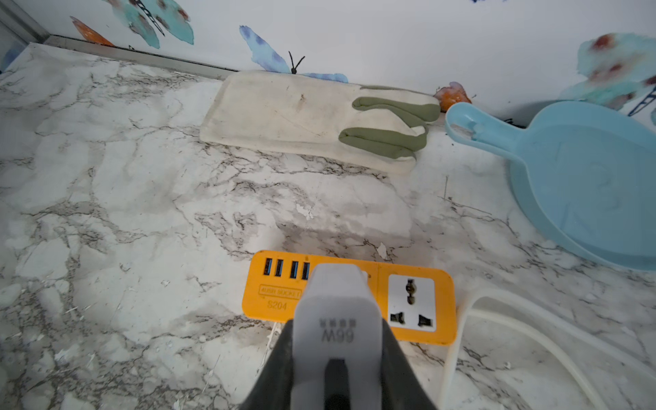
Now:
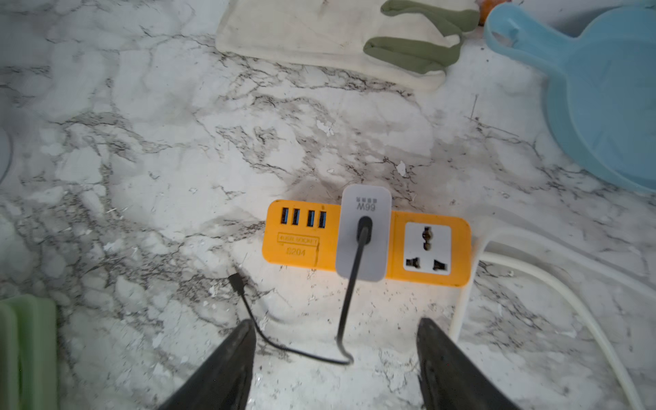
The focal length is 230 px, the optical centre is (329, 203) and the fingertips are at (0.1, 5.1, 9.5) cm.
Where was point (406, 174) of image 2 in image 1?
[387, 256]
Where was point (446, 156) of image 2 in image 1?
[425, 237]
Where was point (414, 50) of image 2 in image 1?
[385, 138]
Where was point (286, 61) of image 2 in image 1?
[266, 149]
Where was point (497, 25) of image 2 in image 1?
[456, 119]
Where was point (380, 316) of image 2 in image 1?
out of view
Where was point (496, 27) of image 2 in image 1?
[455, 121]
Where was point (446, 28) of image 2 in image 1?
[411, 121]
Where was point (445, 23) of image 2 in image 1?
[410, 116]
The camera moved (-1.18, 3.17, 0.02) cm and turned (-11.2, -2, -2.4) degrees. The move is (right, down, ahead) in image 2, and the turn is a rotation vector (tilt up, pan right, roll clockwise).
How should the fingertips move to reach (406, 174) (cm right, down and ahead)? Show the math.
Same point in image 1: (387, 256)
Lens distortion: small, but non-square pixels can throw off triangulation
Estimated depth ≈ 21.3 cm
Right of the camera = (x - centre x) × depth / focal length = (406 - 329) × 21.3 / 230 = 7.1 cm
Down from the camera = (y - centre y) × depth / focal length = (174 - 203) × 21.3 / 230 = -2.7 cm
From the fingertips = (right, down, depth) - fingertips = (7.1, -2.7, 21.3) - (0.1, 5.1, 9.5) = (7.0, -7.8, 11.8) cm
Between the fingers? no
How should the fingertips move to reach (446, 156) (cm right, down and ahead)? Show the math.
Same point in image 1: (425, 237)
Lens distortion: small, but non-square pixels can throw off triangulation
Estimated depth ≈ 21.2 cm
Right of the camera ≈ 10.8 cm
Down from the camera ≈ -4.0 cm
From the fingertips = (right, down, depth) - fingertips = (10.8, -4.0, 21.2) - (0.1, 5.1, 9.5) = (10.7, -9.1, 11.7) cm
Between the fingers? no
